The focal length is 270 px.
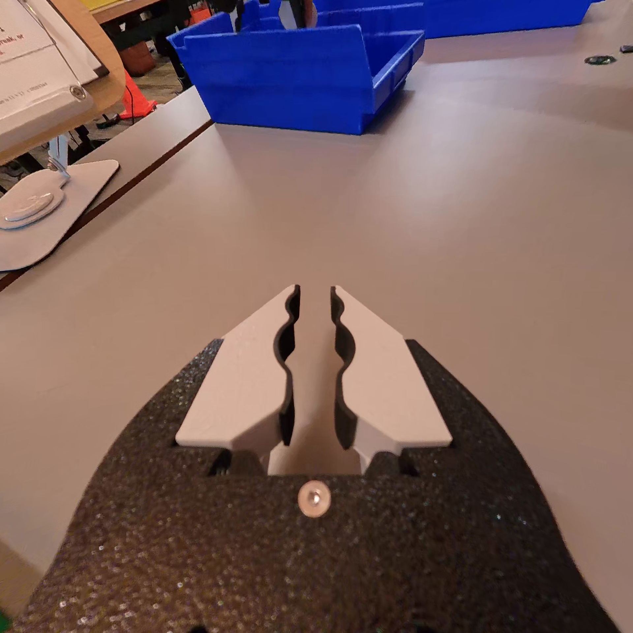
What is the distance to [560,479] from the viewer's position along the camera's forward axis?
0.132 metres

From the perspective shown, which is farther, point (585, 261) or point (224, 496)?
point (585, 261)

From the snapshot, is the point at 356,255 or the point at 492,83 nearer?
the point at 356,255

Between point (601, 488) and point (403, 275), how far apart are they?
0.524 feet

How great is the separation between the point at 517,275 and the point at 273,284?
19.0 centimetres

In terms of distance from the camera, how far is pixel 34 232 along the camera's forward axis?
12.72 inches

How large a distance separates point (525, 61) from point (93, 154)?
0.698 metres

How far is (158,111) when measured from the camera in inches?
19.97

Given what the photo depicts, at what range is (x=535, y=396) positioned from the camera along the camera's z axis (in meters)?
0.153

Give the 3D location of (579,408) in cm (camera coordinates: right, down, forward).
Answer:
(14.5, 5.1, 14.7)

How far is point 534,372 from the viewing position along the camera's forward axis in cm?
16.0

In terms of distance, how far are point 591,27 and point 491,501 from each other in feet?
2.523

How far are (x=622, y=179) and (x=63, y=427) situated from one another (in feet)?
1.623

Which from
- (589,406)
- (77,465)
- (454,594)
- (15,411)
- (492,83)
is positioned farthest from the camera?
(492,83)

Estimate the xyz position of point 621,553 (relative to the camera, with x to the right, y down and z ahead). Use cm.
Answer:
(13.2, 10.2, 11.5)

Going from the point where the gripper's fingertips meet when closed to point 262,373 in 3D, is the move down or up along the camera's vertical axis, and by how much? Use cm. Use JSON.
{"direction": "down", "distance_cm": 3.2}

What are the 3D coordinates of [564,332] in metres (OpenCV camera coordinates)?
(0.160, 0.010, 0.171)

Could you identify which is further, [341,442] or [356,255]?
[356,255]

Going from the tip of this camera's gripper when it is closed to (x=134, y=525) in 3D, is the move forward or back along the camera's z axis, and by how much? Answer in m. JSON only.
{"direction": "back", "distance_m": 0.104}

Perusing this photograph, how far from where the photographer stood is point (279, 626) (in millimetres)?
37

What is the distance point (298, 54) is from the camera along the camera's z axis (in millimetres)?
300

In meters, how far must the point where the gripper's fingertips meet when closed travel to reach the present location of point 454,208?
0.183

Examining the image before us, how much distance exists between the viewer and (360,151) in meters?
0.327

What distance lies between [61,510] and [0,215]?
41.2 centimetres

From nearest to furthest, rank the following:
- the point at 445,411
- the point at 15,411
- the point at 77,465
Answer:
the point at 445,411
the point at 77,465
the point at 15,411

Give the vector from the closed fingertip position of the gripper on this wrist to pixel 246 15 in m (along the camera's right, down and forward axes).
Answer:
(-0.116, -0.484, 0.288)

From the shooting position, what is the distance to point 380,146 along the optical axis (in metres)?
0.328
